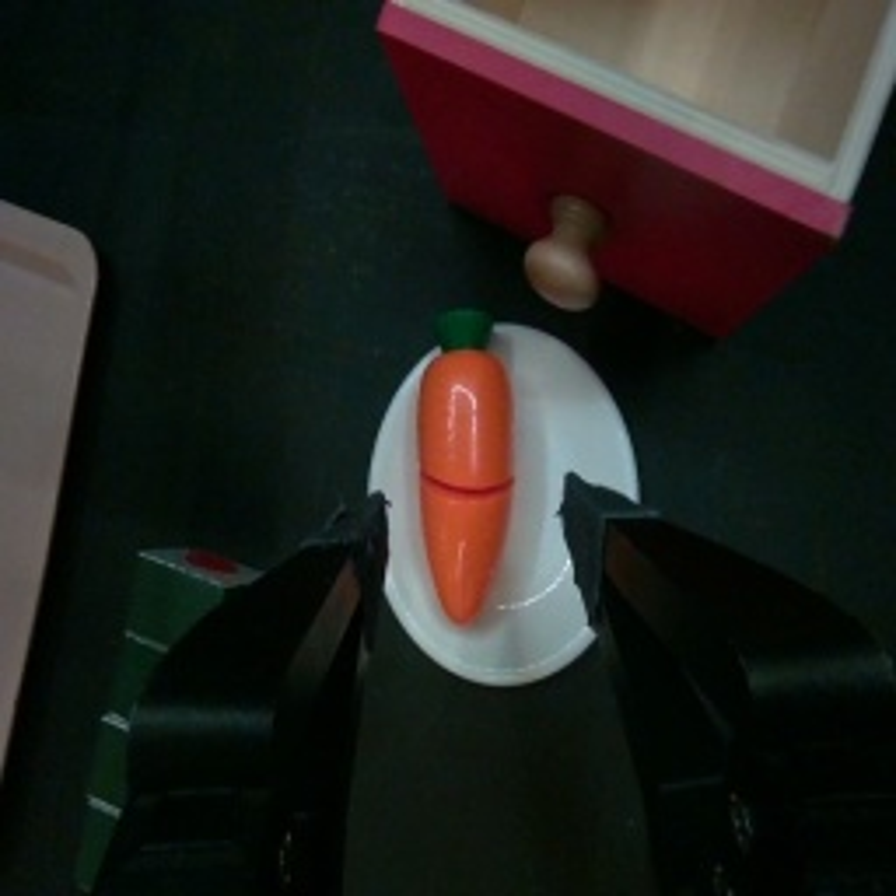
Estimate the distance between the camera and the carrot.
approximately 17.5 cm
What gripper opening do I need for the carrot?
approximately 2.8 cm
